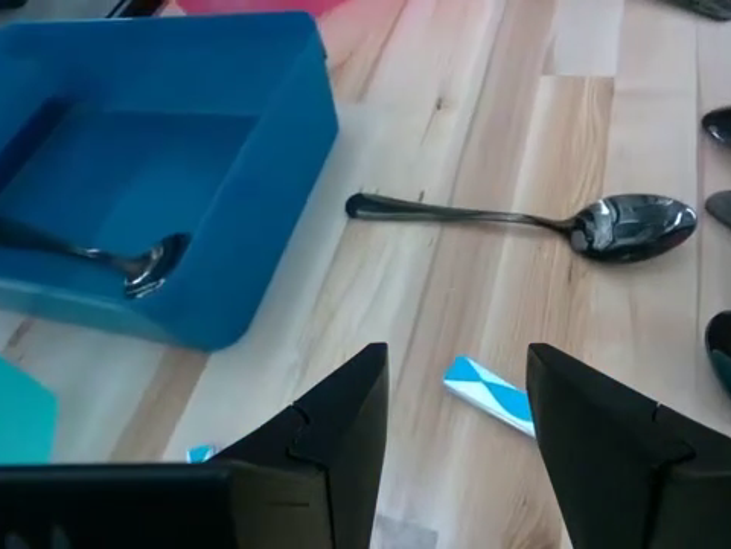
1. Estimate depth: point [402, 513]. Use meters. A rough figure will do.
0.19 m
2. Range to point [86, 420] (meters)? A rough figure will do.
0.25 m
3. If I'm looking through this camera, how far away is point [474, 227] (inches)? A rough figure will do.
10 in
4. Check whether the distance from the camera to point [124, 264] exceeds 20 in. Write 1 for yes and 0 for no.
0
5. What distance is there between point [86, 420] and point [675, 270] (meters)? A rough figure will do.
0.29 m
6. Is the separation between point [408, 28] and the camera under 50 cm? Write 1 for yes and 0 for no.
1
